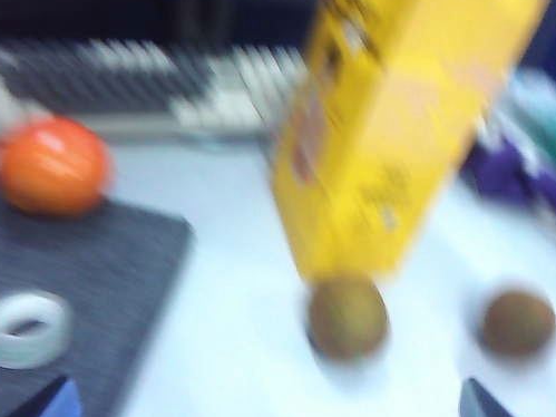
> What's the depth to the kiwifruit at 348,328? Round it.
The camera is 35 centimeters from the kiwifruit at 348,328.
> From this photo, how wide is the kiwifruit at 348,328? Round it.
6 centimeters wide.
